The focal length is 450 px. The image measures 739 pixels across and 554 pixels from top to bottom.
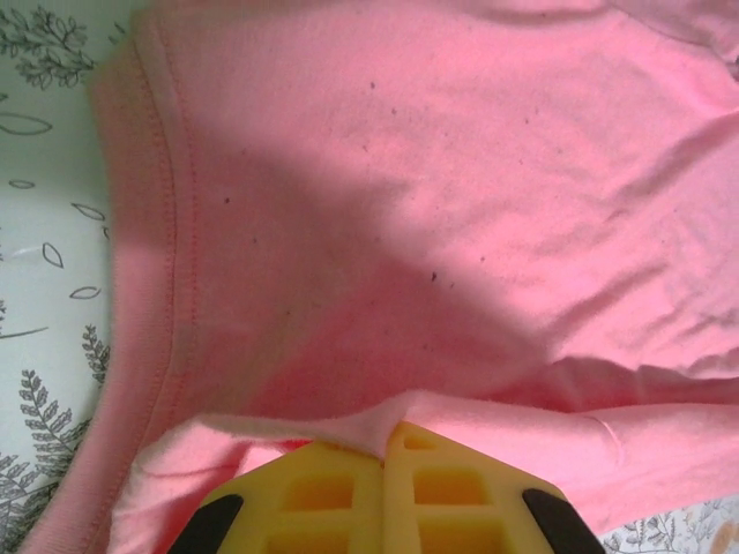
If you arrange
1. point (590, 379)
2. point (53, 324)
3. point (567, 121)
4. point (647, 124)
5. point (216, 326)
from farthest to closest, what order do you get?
point (590, 379) → point (647, 124) → point (567, 121) → point (216, 326) → point (53, 324)

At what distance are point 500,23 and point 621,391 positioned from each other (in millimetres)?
209

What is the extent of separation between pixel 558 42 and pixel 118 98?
6.43 inches

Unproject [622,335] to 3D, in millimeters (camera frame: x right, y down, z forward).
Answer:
(139, 32, 249)

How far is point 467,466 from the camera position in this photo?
7.2cm

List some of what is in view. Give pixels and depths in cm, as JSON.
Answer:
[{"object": "pink t-shirt", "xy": [381, 208], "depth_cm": 15.8}]

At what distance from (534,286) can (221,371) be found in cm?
13.9

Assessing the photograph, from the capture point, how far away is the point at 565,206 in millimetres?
203

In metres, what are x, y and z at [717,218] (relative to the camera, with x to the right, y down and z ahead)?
(0.212, -0.036, 0.274)

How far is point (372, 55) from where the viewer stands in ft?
0.473

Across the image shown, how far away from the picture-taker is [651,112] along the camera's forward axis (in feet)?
0.721

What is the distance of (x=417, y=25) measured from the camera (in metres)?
0.149

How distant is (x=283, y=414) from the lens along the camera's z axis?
0.153 meters

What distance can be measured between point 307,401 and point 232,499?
0.095m

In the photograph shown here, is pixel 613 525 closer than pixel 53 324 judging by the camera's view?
No

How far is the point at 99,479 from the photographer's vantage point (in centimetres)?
12.9

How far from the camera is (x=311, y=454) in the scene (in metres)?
0.077

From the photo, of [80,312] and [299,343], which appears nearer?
[80,312]
